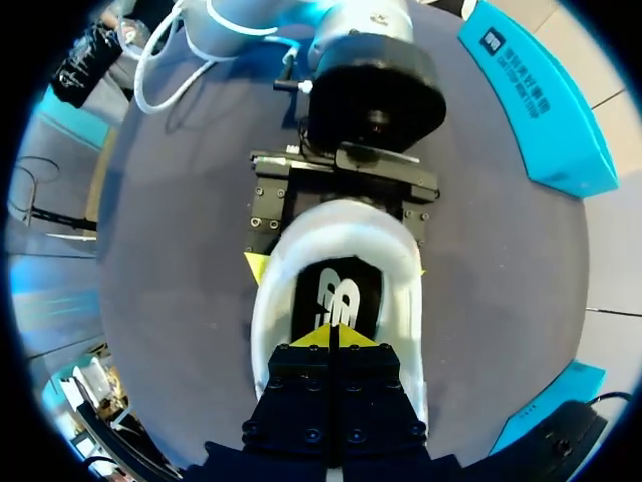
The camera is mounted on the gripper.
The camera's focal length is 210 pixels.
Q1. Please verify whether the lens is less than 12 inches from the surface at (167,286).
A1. yep

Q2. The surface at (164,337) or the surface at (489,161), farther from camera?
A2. the surface at (489,161)

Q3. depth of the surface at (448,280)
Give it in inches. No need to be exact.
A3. 7 inches

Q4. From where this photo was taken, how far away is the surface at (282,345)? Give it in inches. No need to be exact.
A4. 3 inches

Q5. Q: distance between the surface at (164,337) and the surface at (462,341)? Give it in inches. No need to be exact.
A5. 13 inches

